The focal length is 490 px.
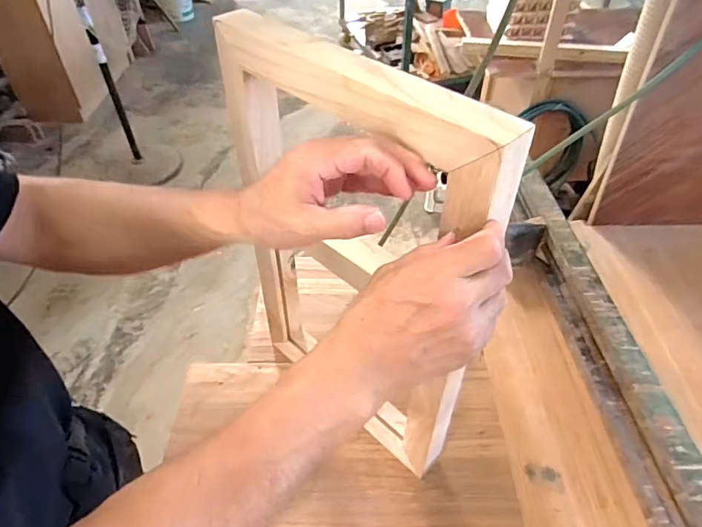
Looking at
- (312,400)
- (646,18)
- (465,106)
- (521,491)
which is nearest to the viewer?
(312,400)

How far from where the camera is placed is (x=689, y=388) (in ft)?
2.677

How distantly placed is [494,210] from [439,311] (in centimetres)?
9.9

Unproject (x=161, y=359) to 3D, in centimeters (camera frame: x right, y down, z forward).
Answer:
(-66.7, 33.7, 174.5)

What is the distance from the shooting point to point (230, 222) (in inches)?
15.49

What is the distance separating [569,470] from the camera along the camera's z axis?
2.350 ft

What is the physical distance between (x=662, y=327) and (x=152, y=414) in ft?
5.015

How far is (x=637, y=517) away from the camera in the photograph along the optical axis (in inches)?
26.37

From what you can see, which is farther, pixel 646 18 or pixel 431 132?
pixel 646 18

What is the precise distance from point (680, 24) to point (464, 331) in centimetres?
80.9

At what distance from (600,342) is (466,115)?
56.5 cm

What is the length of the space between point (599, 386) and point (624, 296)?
266mm

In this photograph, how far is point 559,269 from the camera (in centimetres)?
89.0

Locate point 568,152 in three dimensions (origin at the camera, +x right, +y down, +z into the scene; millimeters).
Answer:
(913, -467, 2057)

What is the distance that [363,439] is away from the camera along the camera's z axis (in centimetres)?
75.0

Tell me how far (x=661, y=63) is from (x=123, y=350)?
5.767 feet

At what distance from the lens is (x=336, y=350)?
1.075 feet

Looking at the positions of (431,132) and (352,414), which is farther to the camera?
(431,132)

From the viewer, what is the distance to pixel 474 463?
714 millimetres

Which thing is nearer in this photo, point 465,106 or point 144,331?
point 465,106

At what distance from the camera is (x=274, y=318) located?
0.776m

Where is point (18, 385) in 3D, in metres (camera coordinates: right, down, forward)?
(-0.309, 0.113, 0.462)

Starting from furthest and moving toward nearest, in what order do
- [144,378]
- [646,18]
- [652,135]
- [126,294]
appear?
[126,294] → [144,378] → [646,18] → [652,135]
